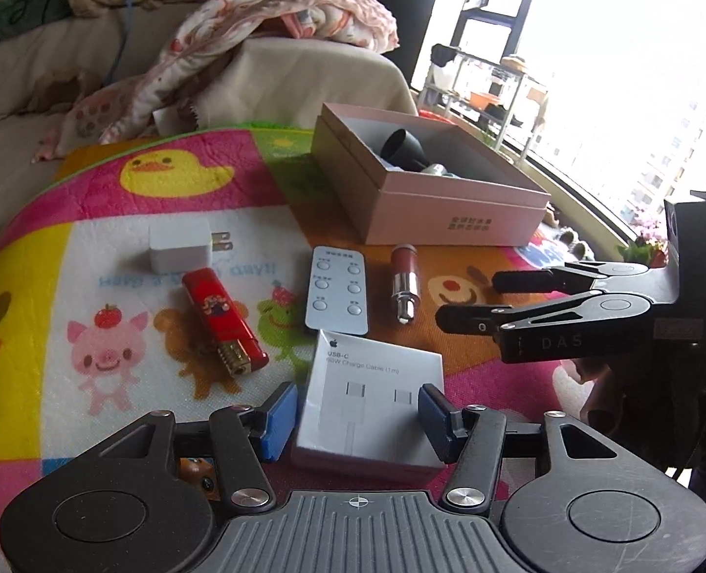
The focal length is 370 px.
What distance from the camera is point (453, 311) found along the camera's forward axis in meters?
0.217

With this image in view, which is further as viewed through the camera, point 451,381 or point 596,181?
point 596,181

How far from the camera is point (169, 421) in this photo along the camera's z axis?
8.1 centimetres

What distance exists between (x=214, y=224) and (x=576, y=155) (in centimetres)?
252.0

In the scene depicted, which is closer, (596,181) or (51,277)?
(51,277)

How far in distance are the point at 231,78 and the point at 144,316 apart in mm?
360

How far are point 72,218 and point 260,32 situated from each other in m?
0.393

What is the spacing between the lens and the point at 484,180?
41.5 centimetres

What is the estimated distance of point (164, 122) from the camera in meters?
0.418

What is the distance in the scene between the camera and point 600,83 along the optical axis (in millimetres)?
1711

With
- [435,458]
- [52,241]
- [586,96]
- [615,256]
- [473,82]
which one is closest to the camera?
[435,458]

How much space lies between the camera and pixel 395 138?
16.67 inches

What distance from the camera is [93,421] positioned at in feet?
0.446

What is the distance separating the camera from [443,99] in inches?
103.05

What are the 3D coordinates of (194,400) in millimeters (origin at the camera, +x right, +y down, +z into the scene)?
(-78, 56, 162)

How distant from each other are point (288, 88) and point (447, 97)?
8.379ft

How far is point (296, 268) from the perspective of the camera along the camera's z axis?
0.840ft

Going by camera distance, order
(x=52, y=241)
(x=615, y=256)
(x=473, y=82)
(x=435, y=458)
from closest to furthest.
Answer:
(x=435, y=458), (x=52, y=241), (x=615, y=256), (x=473, y=82)

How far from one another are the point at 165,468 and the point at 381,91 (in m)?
0.565

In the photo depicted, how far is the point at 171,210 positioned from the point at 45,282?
0.122 meters

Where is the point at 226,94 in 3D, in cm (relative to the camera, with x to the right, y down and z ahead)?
(-16.5, -25.3, 41.2)

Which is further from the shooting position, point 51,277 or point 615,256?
point 615,256

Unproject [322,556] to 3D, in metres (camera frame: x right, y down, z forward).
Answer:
(-0.005, 0.042, 0.045)
